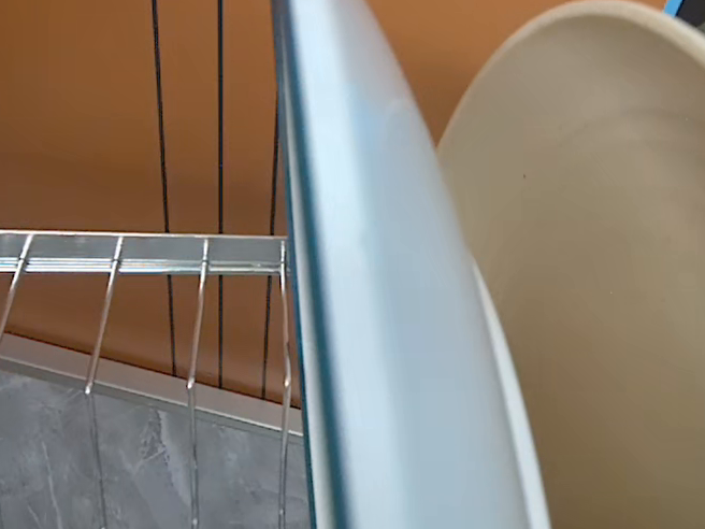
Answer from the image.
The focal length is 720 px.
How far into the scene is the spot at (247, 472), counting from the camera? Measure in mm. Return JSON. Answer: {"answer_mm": 567}
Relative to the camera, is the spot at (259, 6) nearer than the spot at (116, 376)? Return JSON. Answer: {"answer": true}
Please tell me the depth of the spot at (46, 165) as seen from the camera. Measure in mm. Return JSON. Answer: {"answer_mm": 545}
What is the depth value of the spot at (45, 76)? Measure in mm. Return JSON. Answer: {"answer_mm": 499}
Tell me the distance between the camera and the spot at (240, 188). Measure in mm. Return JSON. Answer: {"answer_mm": 510}
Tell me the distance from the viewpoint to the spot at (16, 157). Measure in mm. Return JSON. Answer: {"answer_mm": 549}
